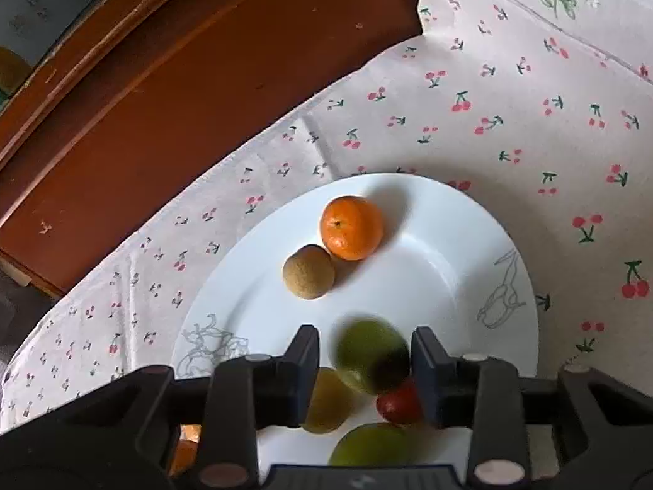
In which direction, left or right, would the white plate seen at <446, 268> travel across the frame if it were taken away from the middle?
Right
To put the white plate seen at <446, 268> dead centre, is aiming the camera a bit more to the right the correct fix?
Yes
